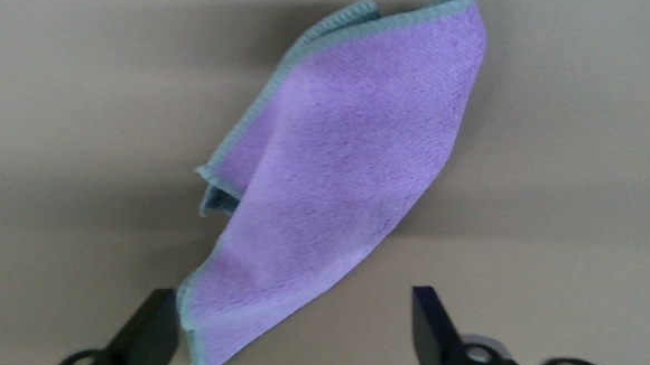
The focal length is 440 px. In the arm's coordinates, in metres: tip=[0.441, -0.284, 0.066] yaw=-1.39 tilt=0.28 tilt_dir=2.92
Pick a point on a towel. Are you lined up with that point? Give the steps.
Towel: pixel (345, 137)
Going straight down, the gripper lands at: (313, 219)
Error right in the image ≈ 0.016 m
Error up in the image ≈ 0.043 m
Image right, in the arm's axes = (cos(yaw), sin(yaw)) = (cos(-1.39), sin(-1.39)) = (0.180, -0.984)
Image up, in the arm's axes = (-sin(yaw), cos(yaw)) = (0.984, 0.180)
Move = error right · image right + error up · image up = 0.016 · (0.180, -0.984) + 0.043 · (0.984, 0.180) = (0.045, -0.008) m
Goal = tip + move = (0.441, -0.284) + (0.045, -0.008) = (0.486, -0.292) m
Length of the move = √(0.045² + (-0.008)²) = 0.046 m
Lined up (within 0.02 m)? 0.046 ≥ 0.02, so no
